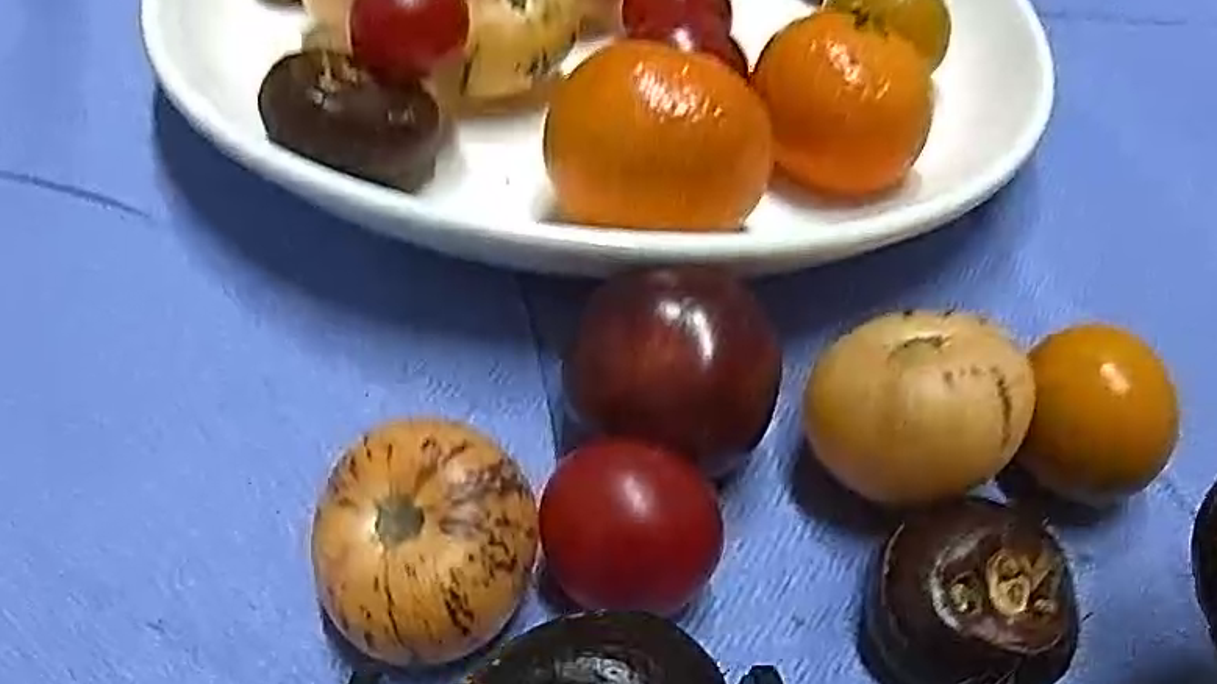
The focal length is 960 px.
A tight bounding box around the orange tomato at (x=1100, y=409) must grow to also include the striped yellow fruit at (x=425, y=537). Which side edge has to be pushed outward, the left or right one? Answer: Left
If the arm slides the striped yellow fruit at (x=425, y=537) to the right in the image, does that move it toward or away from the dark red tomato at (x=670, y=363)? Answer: Toward
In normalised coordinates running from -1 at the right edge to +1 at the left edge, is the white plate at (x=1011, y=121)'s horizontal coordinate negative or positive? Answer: Negative
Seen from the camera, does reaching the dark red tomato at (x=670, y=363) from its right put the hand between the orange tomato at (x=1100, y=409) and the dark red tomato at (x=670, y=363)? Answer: Yes
